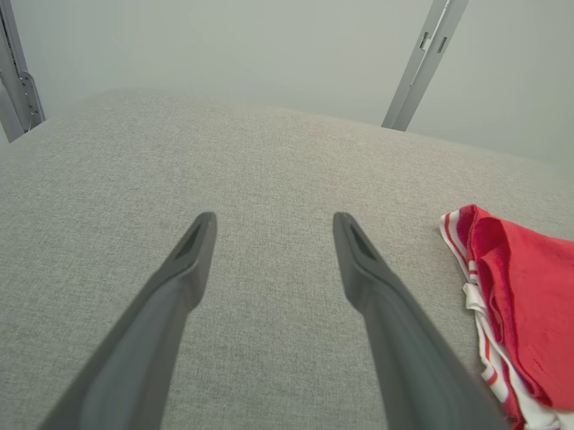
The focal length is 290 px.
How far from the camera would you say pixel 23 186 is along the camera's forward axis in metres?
0.23

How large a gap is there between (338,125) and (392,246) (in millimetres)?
259

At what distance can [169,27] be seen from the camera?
2.101ft

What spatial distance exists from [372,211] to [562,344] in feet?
0.56

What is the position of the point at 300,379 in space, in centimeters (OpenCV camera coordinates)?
(0.8, 9.9, 17.8)

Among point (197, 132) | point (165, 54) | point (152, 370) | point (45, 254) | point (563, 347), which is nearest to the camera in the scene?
point (152, 370)

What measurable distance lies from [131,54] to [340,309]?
2.563ft

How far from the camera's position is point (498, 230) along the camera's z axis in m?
0.25

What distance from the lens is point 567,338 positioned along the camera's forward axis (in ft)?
0.73

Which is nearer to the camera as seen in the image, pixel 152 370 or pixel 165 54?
pixel 152 370

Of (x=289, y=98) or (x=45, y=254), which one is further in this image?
(x=289, y=98)

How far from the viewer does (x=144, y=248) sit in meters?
0.21

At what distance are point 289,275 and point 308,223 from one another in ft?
0.19

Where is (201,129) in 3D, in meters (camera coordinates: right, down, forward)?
(-0.107, -0.107, 0.353)

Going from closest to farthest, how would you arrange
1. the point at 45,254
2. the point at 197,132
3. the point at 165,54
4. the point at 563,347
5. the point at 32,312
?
the point at 32,312 → the point at 45,254 → the point at 563,347 → the point at 197,132 → the point at 165,54

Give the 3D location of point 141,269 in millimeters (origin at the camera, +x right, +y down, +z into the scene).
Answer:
(-102, 38, 197)

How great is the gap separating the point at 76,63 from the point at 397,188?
827 millimetres

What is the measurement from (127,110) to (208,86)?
409 mm

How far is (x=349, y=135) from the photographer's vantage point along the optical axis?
16.87 inches

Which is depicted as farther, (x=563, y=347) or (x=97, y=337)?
(x=563, y=347)

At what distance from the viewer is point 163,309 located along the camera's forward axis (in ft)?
0.22

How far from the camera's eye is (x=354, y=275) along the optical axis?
8.3cm

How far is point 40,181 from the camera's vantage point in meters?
0.24
